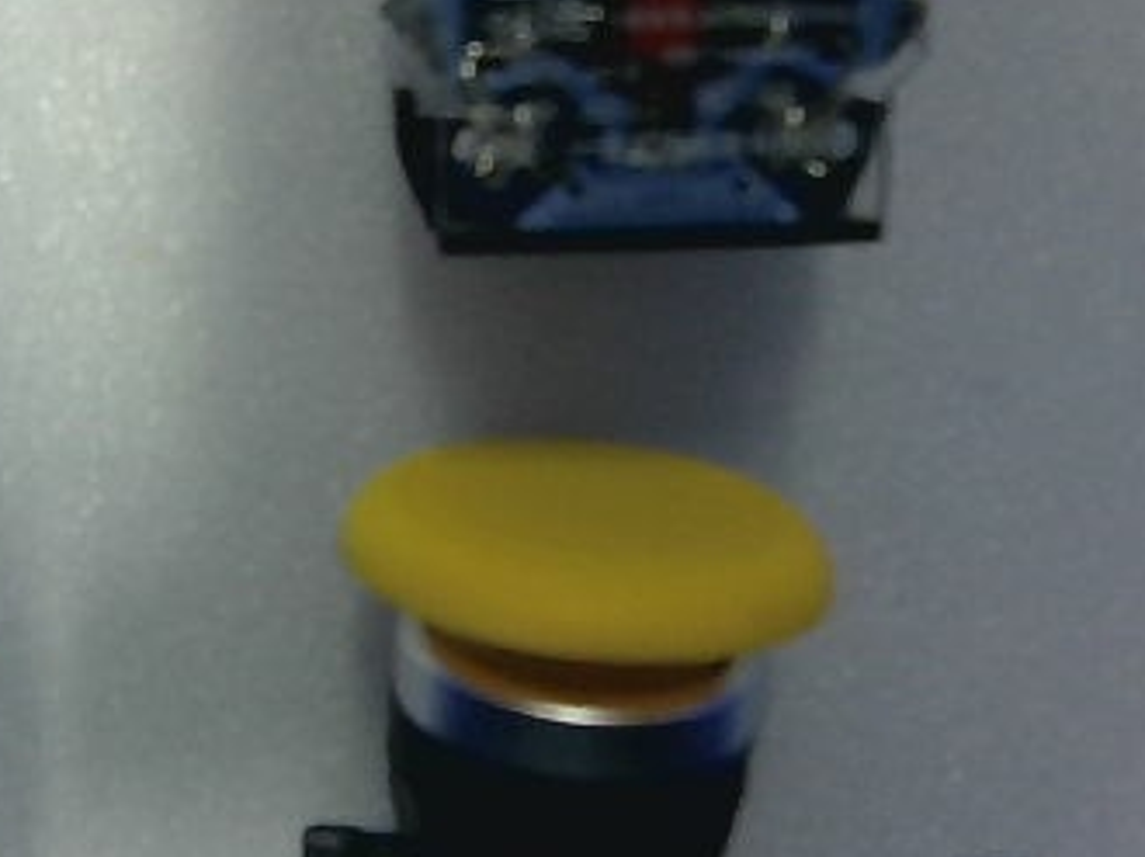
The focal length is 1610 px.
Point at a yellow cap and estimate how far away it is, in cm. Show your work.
Location: (539, 549)
Edges: (344, 525), (831, 579)
Apparent size = √((831 - 344)² + (579 - 525)²) = 490 px
Actual size ≈ 4.0 cm
Depth = focal length × actual size / apparent size = 1610 × 4.0 / 490 = 13.1 cm
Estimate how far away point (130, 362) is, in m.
0.145
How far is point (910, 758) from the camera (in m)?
0.154
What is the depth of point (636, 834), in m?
0.124
